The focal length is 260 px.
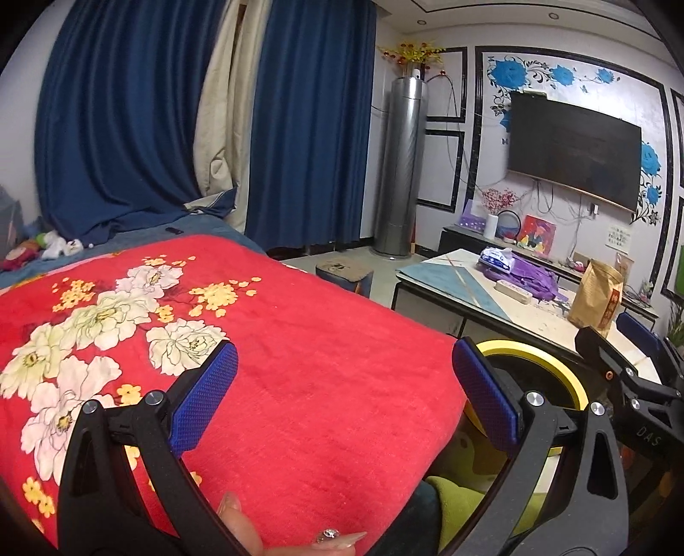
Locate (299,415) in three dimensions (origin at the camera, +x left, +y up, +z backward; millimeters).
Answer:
(38, -127, -207)

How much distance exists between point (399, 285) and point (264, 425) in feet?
2.847

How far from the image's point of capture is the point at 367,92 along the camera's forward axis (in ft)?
6.555

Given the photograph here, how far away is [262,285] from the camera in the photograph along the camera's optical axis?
1.442 feet

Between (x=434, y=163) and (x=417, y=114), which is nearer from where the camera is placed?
(x=417, y=114)

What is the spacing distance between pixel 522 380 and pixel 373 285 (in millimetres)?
1515

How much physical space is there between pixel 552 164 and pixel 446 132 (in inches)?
43.47

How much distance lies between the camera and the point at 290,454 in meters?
0.167

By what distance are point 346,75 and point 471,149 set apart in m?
1.331

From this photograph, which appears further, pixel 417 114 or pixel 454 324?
pixel 417 114

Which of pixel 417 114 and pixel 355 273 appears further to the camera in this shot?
pixel 417 114

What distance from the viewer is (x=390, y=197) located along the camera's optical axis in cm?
240.7

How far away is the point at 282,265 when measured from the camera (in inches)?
20.74

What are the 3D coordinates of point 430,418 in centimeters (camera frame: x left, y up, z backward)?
(-8.7, -14.3, -21.9)

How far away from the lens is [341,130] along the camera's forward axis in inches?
81.48

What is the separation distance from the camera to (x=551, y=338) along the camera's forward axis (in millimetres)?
605

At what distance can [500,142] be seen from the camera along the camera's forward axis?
183.0cm
